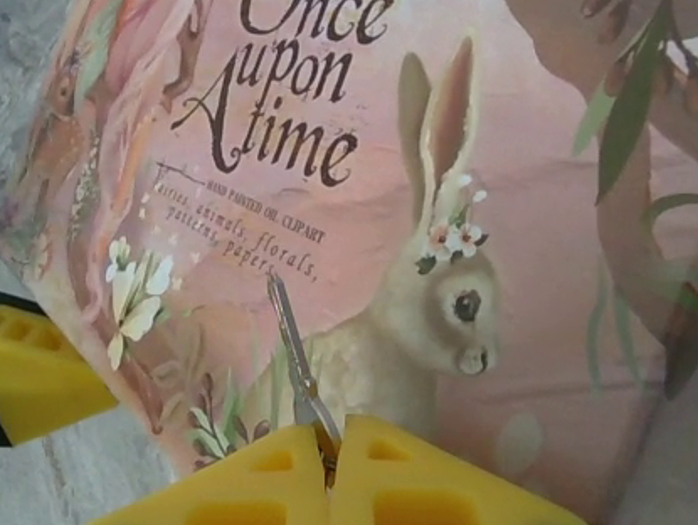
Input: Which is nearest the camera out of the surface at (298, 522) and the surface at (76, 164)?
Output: the surface at (298, 522)
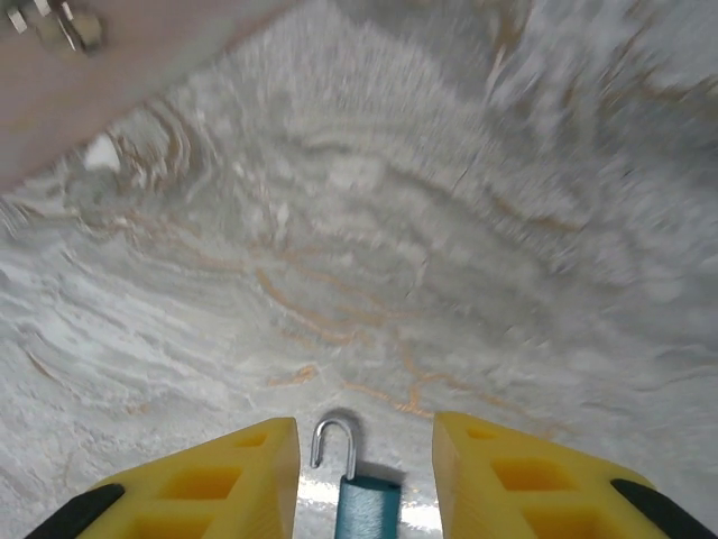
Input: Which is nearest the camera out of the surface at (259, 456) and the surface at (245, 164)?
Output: the surface at (259, 456)
